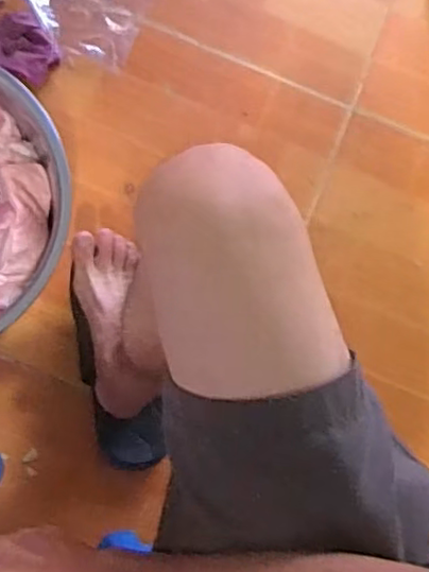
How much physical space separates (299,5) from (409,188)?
0.971 feet

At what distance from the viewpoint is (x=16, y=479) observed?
2.659 feet

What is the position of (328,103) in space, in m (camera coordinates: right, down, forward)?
(0.152, -0.250, 0.961)

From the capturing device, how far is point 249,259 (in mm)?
408

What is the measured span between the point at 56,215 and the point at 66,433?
27.6cm

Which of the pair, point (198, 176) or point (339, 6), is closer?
point (198, 176)

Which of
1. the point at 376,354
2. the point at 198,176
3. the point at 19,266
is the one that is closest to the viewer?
the point at 198,176

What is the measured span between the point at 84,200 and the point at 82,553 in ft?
1.719

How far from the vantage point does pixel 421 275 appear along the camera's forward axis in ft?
3.055

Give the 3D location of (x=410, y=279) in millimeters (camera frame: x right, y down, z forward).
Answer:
(251, -8, 931)

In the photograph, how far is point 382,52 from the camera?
987 mm

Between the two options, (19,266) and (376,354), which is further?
(376,354)

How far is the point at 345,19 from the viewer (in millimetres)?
987

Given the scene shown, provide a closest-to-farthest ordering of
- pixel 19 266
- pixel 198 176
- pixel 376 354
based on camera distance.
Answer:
pixel 198 176 → pixel 19 266 → pixel 376 354

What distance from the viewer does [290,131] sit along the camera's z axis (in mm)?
950

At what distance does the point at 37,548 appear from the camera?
0.485m

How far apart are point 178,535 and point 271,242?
22.2 cm

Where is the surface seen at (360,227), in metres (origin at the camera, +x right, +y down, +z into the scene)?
(0.190, -0.078, 0.942)

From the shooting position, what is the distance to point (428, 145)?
96.3 centimetres

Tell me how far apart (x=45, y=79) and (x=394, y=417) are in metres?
0.632

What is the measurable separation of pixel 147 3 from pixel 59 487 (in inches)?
25.83

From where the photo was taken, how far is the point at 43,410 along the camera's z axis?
83.1cm
